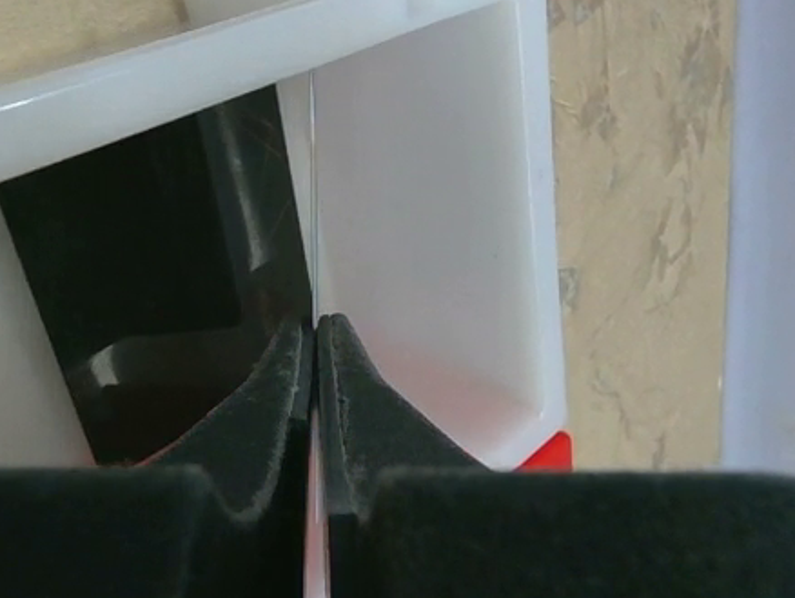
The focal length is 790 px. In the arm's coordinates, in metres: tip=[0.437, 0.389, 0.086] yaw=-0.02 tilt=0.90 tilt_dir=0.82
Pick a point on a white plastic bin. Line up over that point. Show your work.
White plastic bin: at (84, 108)
Where the gripper would land: (168, 262)
Error right in the picture ≈ -0.046 m
Error up in the picture ≈ 0.044 m
Picture right, in the arm's axes = (cos(yaw), sin(yaw)) = (cos(-0.02), sin(-0.02)) = (1.000, -0.020)
Picture up, in the arm's axes = (-sin(yaw), cos(yaw)) = (0.020, 1.000)
Move = error right * picture right + error up * picture up = -0.046 * (1.000, -0.020) + 0.044 * (0.020, 1.000) = (-0.045, 0.045) m
Goal = tip + move = (0.437, 0.389) + (-0.045, 0.045) = (0.392, 0.434) m
Distance to move = sqrt((-0.045)^2 + 0.045^2) = 0.064 m
Lined up already (within 0.02 m)? 0.064 >= 0.02, so no
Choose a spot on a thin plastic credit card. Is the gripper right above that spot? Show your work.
Thin plastic credit card: at (314, 195)
Where the gripper would land: (168, 262)
Error right in the picture ≈ 0.046 m
Error up in the picture ≈ 0.010 m
Picture right, in the arm's axes = (cos(yaw), sin(yaw)) = (cos(-0.02), sin(-0.02)) = (1.000, -0.020)
Picture up, in the arm's axes = (-sin(yaw), cos(yaw)) = (0.020, 1.000)
Move = error right * picture right + error up * picture up = 0.046 * (1.000, -0.020) + 0.010 * (0.020, 1.000) = (0.046, 0.009) m
Goal = tip + move = (0.437, 0.389) + (0.046, 0.009) = (0.483, 0.398) m
Distance to move = sqrt(0.046^2 + 0.009^2) = 0.047 m
Lined up (within 0.02 m)? 0.047 >= 0.02, so no
